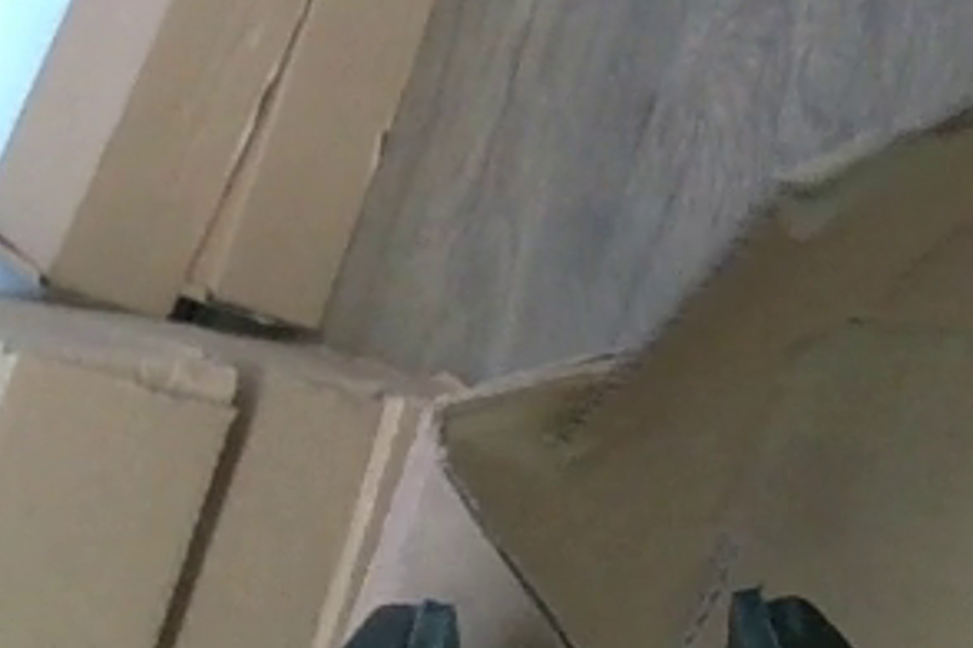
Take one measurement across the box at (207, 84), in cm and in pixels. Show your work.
Physical size ≈ 14.1 cm
Edge pixels: (61, 31), (382, 148)
Apparent size = √((382 - 61)² + (148 - 31)²) = 342 px
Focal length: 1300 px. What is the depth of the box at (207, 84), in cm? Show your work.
Depth = focal length × physical size / apparent size = 1300 × 14.1 / 342 = 53.6 cm
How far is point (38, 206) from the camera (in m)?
0.501
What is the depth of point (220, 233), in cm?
50.8
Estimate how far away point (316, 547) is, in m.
0.375
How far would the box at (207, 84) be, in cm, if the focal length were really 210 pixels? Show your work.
Depth = focal length × physical size / apparent size = 210 × 14.1 / 342 = 8.7 cm
